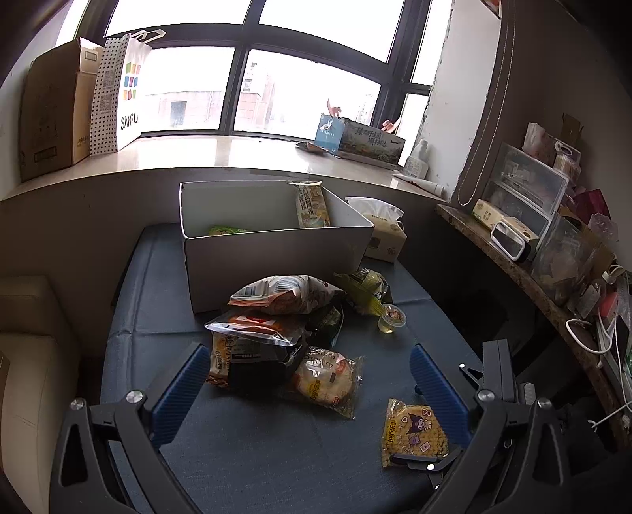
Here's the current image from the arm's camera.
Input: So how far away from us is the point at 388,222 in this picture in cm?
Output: 51.5 centimeters.
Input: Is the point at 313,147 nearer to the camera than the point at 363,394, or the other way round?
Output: The point at 363,394.
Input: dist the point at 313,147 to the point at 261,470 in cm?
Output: 86.8 centimeters.
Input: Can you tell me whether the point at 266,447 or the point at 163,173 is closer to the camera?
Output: The point at 266,447.
